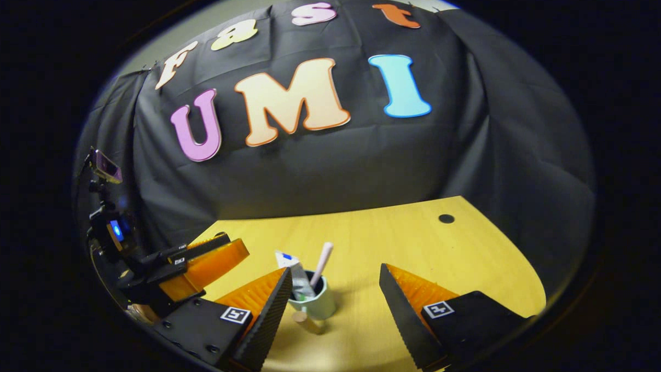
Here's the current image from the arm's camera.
What's the depth of pixel [337, 181] in this frame, in mm? 602 mm
What distance is pixel [451, 190] from the camera at, in mm? 567 mm
Guess how far pixel [398, 244] is from the lens. [mm] 396 mm
Depth-wise, which is further back, pixel [334, 97] or pixel [253, 227]? pixel [253, 227]
Depth reading at pixel [401, 249], in mm? 373 mm
Please determine how far apart pixel [398, 244] and pixel [451, 190] are. [mm] 376 mm
I want to know how far pixel [337, 181] is from pixel [334, 97]. [mm] 327 mm
In three-dimensional space, how far apart are pixel [253, 206] and pixel [253, 227], in mm? 99 mm
